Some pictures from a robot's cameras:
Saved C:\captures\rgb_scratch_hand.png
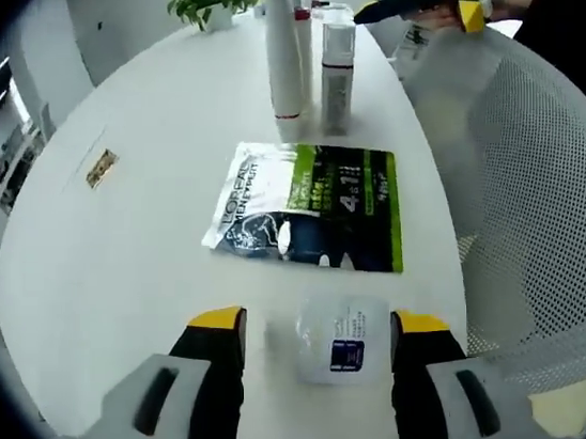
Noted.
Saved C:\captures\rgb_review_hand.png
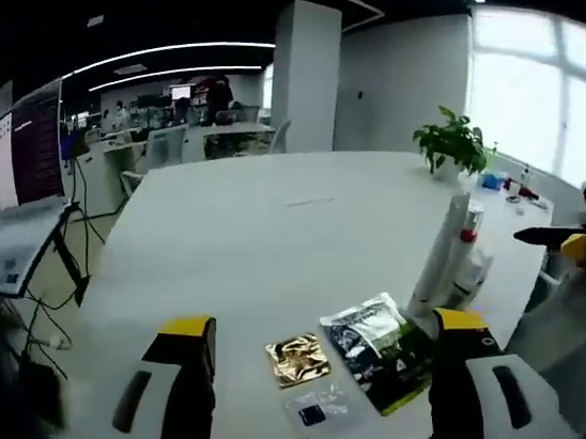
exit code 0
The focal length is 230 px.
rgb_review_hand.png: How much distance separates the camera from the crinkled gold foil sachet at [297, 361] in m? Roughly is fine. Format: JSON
{"value_m": 0.23}
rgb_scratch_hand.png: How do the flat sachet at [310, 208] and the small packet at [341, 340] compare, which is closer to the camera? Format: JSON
{"value": "small packet"}
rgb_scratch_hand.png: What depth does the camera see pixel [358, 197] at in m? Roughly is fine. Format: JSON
{"value_m": 0.19}
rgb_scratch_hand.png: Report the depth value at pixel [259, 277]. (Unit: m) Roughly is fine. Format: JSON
{"value_m": 0.16}
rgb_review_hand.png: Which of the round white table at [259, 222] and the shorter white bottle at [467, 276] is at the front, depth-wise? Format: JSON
{"value": "shorter white bottle"}
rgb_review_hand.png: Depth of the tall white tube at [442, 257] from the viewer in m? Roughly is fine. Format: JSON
{"value_m": 0.23}
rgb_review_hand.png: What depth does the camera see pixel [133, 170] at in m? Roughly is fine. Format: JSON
{"value_m": 1.91}
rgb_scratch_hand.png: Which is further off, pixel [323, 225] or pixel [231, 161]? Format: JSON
{"value": "pixel [231, 161]"}
